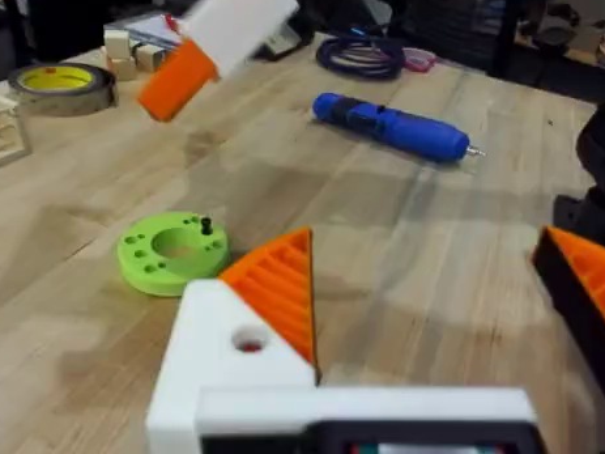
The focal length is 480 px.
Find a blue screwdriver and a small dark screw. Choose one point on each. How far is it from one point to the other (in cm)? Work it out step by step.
Blue screwdriver: pixel (426, 138), depth ≈ 57.5 cm
Small dark screw: pixel (205, 219), depth ≈ 40.3 cm
Offset in the image plane ≈ 24.8 cm
Depth offset = 57.5 - 40.3 = 17.2 cm
Straight-line distance = sqrt(offset in the image plane^2 + depth offset^2) = sqrt(24.8^2 + 17.2^2) = 30.2 cm
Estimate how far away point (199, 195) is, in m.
0.476
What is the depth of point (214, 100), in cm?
65.4
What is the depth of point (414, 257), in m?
0.444
